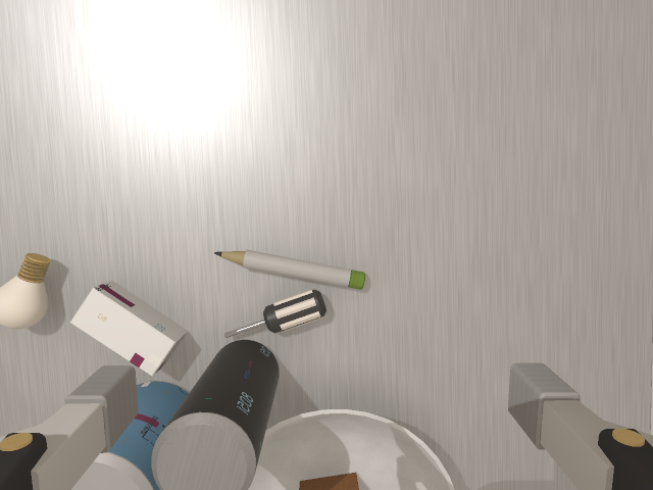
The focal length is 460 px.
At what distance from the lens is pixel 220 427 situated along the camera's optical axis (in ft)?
0.74

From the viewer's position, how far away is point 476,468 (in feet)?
1.22

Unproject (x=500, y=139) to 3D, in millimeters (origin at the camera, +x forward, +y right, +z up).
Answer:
(348, 132, 80)

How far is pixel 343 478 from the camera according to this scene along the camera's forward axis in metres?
0.36

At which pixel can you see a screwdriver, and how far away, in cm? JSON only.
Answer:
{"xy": [289, 312], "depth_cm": 33.5}

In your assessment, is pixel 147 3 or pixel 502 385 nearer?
pixel 147 3

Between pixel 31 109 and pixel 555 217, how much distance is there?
40.6cm

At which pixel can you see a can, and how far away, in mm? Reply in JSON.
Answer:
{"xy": [219, 423], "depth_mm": 228}

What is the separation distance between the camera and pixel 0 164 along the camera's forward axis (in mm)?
346

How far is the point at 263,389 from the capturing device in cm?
29.2

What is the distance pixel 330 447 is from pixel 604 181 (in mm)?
297

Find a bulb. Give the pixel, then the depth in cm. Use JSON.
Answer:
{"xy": [26, 294], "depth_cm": 32.6}

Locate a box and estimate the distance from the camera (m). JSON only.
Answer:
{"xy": [129, 327], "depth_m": 0.326}

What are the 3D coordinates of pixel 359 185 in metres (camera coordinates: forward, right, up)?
(0.350, 0.025, 0.046)

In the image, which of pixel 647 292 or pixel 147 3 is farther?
pixel 647 292

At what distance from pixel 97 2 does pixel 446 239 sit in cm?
31.4

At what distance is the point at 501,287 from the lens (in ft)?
1.17

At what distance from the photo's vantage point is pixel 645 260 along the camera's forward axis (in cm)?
35.7

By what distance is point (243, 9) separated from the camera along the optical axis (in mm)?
338

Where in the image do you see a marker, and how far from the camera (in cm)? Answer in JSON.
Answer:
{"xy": [296, 268], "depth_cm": 34.1}

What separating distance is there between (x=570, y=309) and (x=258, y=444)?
0.26m
